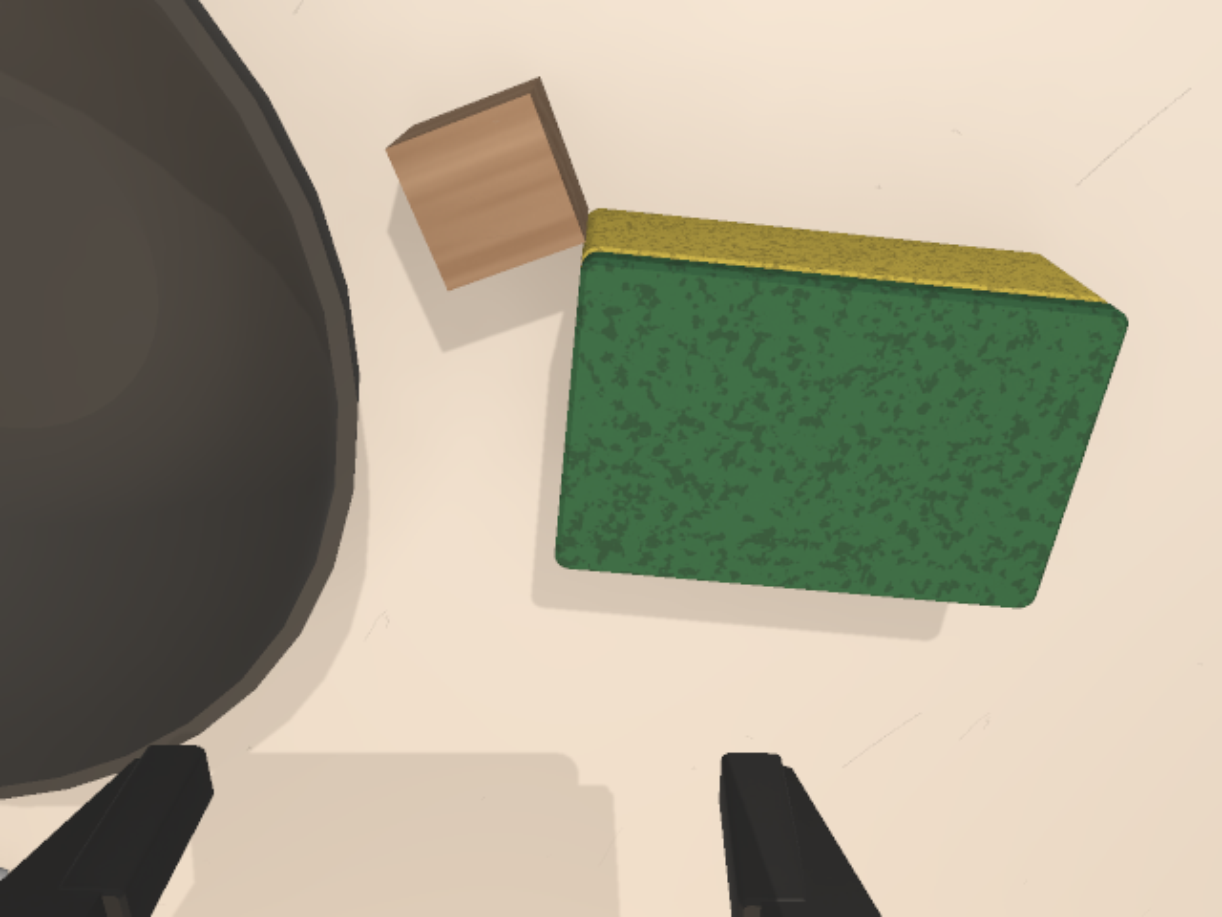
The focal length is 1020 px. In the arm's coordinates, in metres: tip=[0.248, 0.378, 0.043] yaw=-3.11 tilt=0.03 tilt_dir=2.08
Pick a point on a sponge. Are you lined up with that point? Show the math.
Sponge: at (825, 409)
Going straight down, the gripper lands at: (530, 408)
Gap right in the picture ≈ 0.055 m
Gap up in the picture ≈ 0.016 m
Picture right, in the arm's axes = (cos(yaw), sin(yaw)) = (cos(-3.11), sin(-3.11)) = (-1.000, -0.032)
Picture up, in the arm's axes = (-sin(yaw), cos(yaw)) = (0.032, -1.000)
Move = gap right · picture right + gap up · picture up = 0.055 · (-1.000, -0.032) + 0.016 · (0.032, -1.000) = (-0.054, -0.018) m
Goal = tip + move = (0.248, 0.378) + (-0.054, -0.018) = (0.194, 0.360) m
Distance to move = √((-0.054)² + (-0.018)²) = 0.057 m
Lined up (within 0.02 m)? 0.057 ≥ 0.02, so no
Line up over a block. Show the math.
Block: at (491, 184)
Going straight down, the gripper lands at: (530, 408)
Gap right in the picture ≈ -0.002 m
Gap up in the picture ≈ 0.052 m
Picture right, in the arm's axes = (cos(yaw), sin(yaw)) = (cos(-3.11), sin(-3.11)) = (-1.000, -0.032)
Picture up, in the arm's axes = (-sin(yaw), cos(yaw)) = (0.032, -1.000)
Move = gap right · picture right + gap up · picture up = -0.002 · (-1.000, -0.032) + 0.052 · (0.032, -1.000) = (0.004, -0.052) m
Goal = tip + move = (0.248, 0.378) + (0.004, -0.052) = (0.252, 0.326) m
Distance to move = √(0.004² + (-0.052)²) = 0.052 m
Lined up already (within 0.02 m)? 0.052 ≥ 0.02, so no
